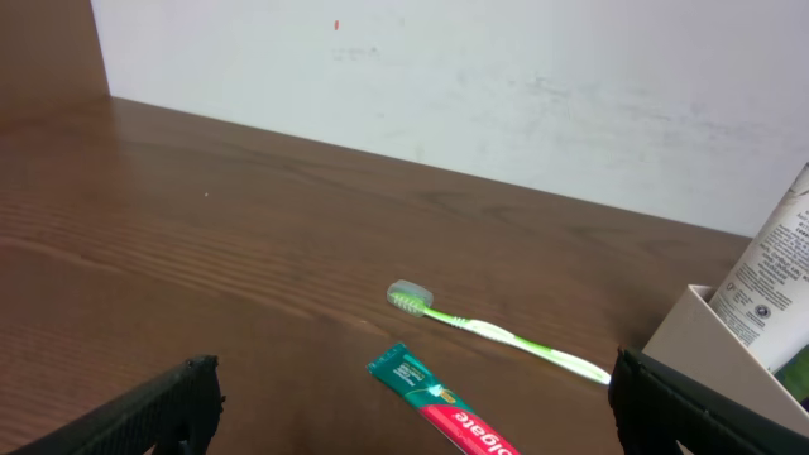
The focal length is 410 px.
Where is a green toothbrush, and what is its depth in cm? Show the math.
Pixel: (408, 296)
Endpoints: (390, 288), (602, 384)
Apparent size = √((602 - 390)² + (384 - 288)²) = 233 px
Real size ≈ 18.6 cm
Distance = focal length · real size / apparent size = 410 · 18.6 / 233 = 32.7 cm
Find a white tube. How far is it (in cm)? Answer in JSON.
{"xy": [760, 302], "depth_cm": 24.3}
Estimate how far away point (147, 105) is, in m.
0.647
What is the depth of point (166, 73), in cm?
61.7
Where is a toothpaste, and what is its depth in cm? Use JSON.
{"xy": [397, 368], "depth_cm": 29.0}
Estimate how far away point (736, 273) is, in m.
0.264
